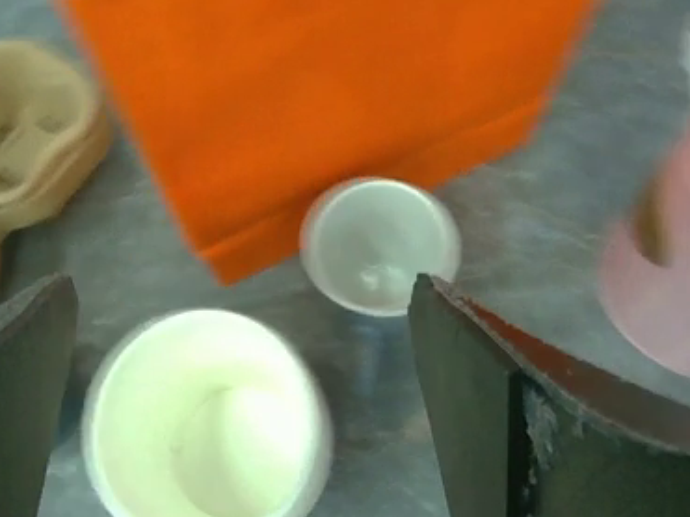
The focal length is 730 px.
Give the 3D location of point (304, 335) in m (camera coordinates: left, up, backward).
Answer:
(0.024, -0.044, -0.423)

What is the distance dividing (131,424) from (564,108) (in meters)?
0.328

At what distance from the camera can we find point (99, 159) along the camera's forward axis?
1.421 ft

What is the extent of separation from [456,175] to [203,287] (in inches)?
6.65

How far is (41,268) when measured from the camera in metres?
0.441

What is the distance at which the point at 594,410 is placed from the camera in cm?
8.6

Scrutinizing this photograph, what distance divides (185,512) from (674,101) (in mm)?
376

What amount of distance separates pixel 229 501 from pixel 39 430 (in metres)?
0.232

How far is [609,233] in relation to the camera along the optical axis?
0.439m

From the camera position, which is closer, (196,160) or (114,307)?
(196,160)

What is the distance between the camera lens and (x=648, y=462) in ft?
0.225

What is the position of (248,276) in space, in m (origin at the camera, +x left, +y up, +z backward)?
(0.059, -0.010, -0.436)

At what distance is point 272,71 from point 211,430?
0.180m

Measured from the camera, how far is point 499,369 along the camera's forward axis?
10.4 cm

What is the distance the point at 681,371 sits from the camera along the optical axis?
0.412m

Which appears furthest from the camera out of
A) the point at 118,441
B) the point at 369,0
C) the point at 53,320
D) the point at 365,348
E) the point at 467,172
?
the point at 467,172

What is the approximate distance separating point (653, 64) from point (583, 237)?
0.134 metres

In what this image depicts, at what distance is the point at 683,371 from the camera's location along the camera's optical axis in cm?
41.2

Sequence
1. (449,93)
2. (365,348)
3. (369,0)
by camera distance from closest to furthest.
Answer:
(369,0) → (449,93) → (365,348)

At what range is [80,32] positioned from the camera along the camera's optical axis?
0.667 ft

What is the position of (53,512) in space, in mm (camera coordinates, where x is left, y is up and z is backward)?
(158, -138, -389)

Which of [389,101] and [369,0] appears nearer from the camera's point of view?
[369,0]

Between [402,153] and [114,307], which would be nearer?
[402,153]
